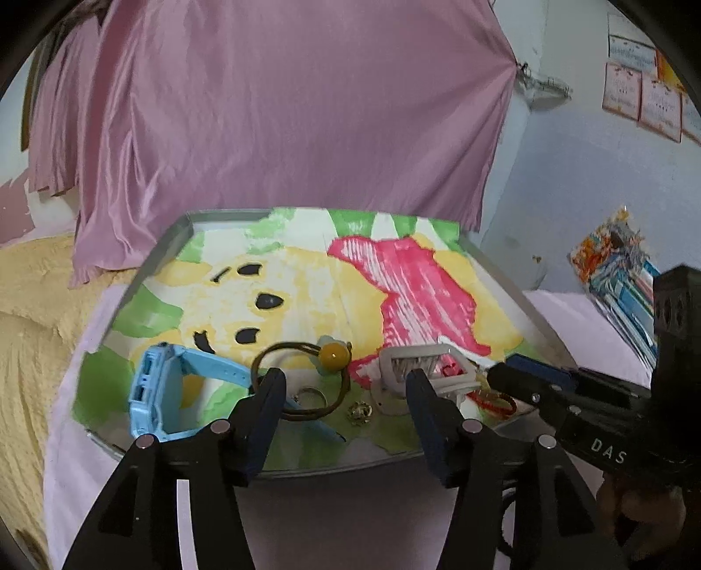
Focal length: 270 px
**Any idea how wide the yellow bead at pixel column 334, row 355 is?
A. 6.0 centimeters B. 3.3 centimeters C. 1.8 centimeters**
C.

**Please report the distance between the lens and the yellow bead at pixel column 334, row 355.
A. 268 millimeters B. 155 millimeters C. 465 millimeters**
B.

